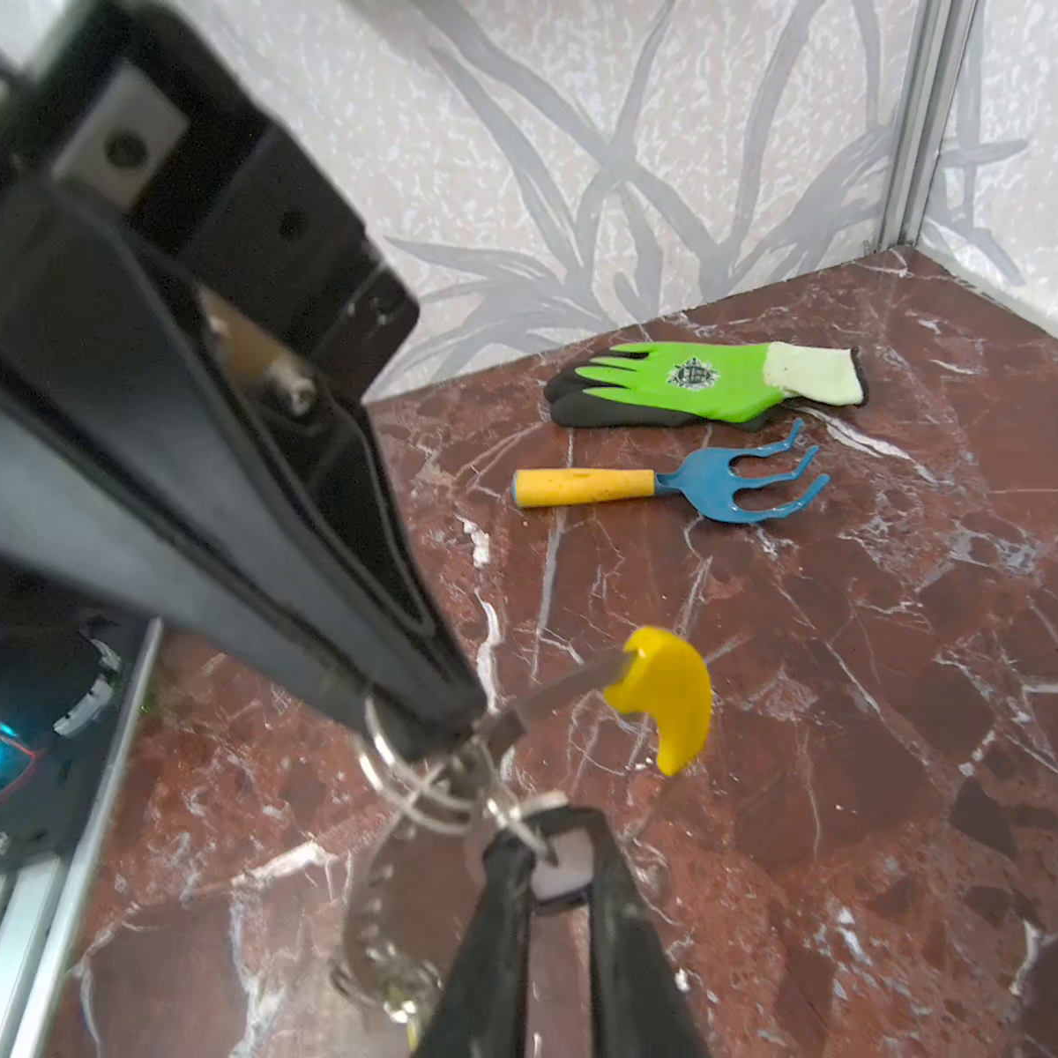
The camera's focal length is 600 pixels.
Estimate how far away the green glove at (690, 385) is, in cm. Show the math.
Physical size ≈ 24.7 cm
Edges: (546, 385), (863, 385)
Apparent size = 863 - 546 = 317 px
Depth = focal length × physical size / apparent size = 600 × 24.7 / 317 = 46.8 cm
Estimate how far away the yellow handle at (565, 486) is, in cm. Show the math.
Physical size ≈ 10.1 cm
Edges: (513, 489), (654, 483)
Apparent size = √((654 - 513)² + (489 - 483)²) = 141 px
Depth = focal length × physical size / apparent size = 600 × 10.1 / 141 = 43.0 cm
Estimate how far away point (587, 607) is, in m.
0.38
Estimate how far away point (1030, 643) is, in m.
0.31
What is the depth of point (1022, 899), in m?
0.24
